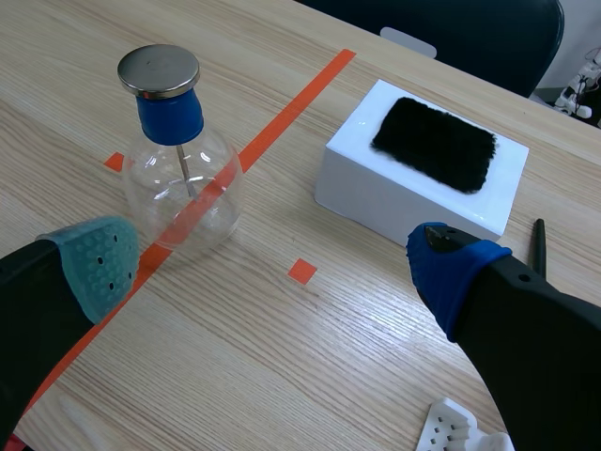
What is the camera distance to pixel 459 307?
0.311 ft

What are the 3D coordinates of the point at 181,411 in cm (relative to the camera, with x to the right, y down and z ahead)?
(-8.9, 13.4, 26.0)

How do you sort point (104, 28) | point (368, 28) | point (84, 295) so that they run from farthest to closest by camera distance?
point (368, 28) > point (104, 28) > point (84, 295)

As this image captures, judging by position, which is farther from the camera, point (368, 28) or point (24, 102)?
point (368, 28)

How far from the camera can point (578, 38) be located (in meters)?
1.416

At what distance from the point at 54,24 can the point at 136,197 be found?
0.373 meters

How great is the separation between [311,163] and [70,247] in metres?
0.320

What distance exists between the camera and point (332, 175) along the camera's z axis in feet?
1.074

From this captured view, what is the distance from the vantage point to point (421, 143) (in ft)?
1.034

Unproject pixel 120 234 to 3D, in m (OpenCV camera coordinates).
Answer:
(-0.054, 0.003, 0.105)

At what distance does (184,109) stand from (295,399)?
0.715 ft

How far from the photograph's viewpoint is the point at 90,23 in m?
0.482

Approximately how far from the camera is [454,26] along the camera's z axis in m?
0.550

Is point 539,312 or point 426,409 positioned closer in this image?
point 539,312

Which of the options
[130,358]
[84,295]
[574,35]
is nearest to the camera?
[84,295]

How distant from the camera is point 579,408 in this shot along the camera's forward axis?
0.061 meters

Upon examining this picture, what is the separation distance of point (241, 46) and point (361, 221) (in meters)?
0.304

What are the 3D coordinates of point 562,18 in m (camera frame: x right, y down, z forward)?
(0.365, -0.293, 0.518)

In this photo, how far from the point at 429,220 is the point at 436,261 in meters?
0.214

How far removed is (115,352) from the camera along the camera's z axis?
275mm

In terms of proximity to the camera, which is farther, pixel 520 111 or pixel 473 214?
pixel 520 111

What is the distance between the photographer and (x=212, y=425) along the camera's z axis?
0.257 m

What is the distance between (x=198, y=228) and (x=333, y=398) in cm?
16.7
